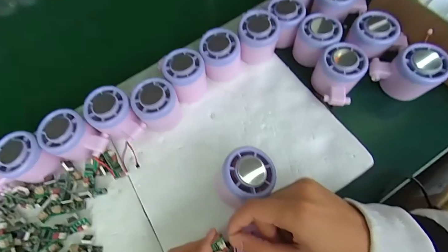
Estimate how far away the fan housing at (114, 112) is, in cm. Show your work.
Endpoints: (96, 88), (128, 140)
True size ≈ 7.9 cm
Size in the image = √((128 - 96)² + (140 - 88)²) = 61 px
Focal length ≈ 250 px
Depth = focal length × true size / size in the image = 250 × 7.9 / 61 = 32.4 cm
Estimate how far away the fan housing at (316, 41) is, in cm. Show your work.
Endpoints: (295, 60), (336, 19)
True size ≈ 8.3 cm
Size in the image = √((336 - 295)² + (60 - 19)²) = 58 px
Depth = focal length × true size / size in the image = 250 × 8.3 / 58 = 35.8 cm
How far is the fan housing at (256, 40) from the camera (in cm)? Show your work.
Endpoints: (257, 9), (257, 64)
True size ≈ 7.8 cm
Size in the image = 64 - 9 = 55 px
Depth = focal length × true size / size in the image = 250 × 7.8 / 55 = 35.5 cm
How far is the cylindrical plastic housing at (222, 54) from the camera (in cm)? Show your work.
Endpoints: (219, 27), (219, 81)
True size ≈ 7.6 cm
Size in the image = 81 - 27 = 54 px
Depth = focal length × true size / size in the image = 250 × 7.6 / 54 = 35.2 cm
